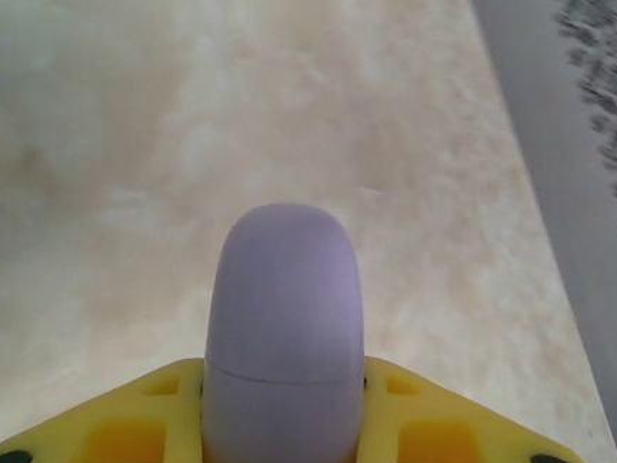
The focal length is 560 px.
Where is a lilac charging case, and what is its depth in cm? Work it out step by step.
Position in the image: (282, 340)
Opposite edges: (204, 362), (363, 367)
Size in pixels = sqrt((363 - 204)^2 + (367 - 362)^2) = 159 px
Actual size ≈ 1.9 cm
Depth = focal length * actual size / size in pixels = 560 * 1.9 / 159 = 6.7 cm
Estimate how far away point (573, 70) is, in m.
0.476
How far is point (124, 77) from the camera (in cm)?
18.0
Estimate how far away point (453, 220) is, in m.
0.324
